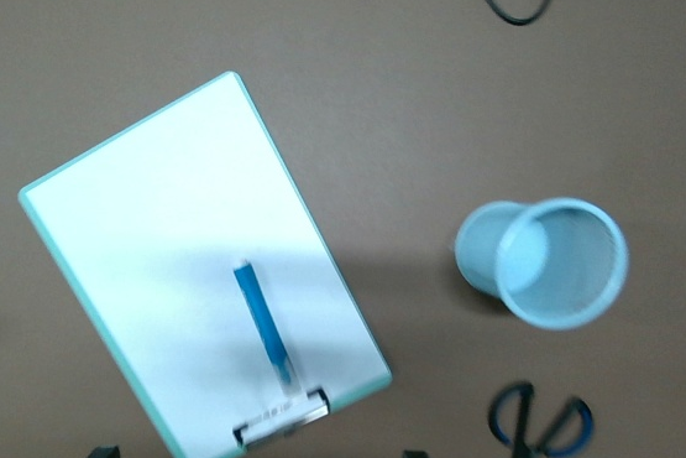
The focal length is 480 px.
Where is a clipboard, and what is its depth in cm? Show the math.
Position in the image: (147, 223)
Edge pixels: (125, 130), (269, 410)
Size in the image = sqrt((269 - 125)^2 + (410 - 130)^2) = 315 px
Physical size: about 28.2 cm
Distance = focal length * physical size / size in the image = 480 * 28.2 / 315 = 43.0 cm
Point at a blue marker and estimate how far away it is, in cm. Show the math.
Position in the image: (246, 276)
Edge pixels: (241, 266), (293, 394)
Size in the image = sqrt((293 - 241)^2 + (394 - 266)^2) = 138 px
Physical size: about 13.0 cm
Distance = focal length * physical size / size in the image = 480 * 13.0 / 138 = 45.2 cm
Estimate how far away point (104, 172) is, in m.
0.42
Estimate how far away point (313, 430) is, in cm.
45.6
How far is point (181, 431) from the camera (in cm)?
45.5
